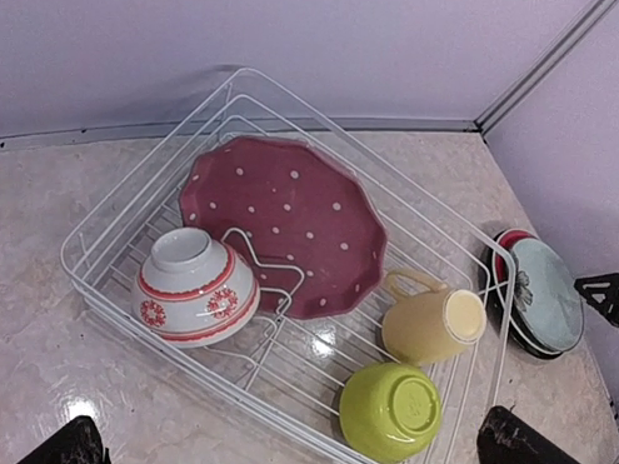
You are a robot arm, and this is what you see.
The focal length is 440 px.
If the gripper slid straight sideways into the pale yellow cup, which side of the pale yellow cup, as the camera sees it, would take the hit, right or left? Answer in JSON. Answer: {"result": "left"}
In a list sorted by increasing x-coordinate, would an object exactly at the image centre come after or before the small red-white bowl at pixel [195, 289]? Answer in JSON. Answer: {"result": "after"}
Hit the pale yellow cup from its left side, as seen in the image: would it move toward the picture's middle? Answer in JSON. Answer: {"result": "no"}
